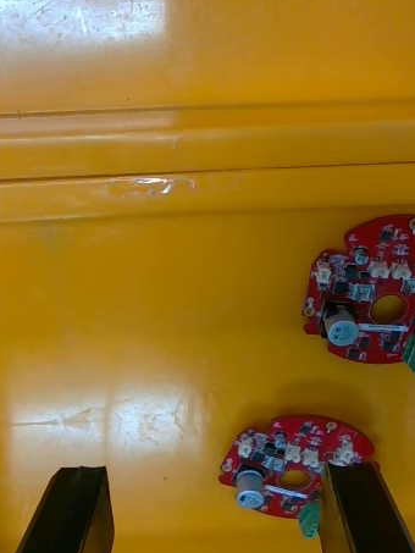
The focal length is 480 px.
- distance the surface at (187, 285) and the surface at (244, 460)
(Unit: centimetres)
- The distance separating the surface at (187, 285) and the surface at (244, 460) is roughly 11.4 cm.
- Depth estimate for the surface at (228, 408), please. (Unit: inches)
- In camera coordinates, the surface at (228, 408) has a depth of 11.2 in.
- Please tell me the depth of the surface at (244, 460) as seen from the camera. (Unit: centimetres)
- Seen from the camera, the surface at (244, 460) lies at a depth of 28.7 cm.
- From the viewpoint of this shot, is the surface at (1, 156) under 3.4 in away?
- No.
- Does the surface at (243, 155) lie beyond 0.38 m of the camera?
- No.
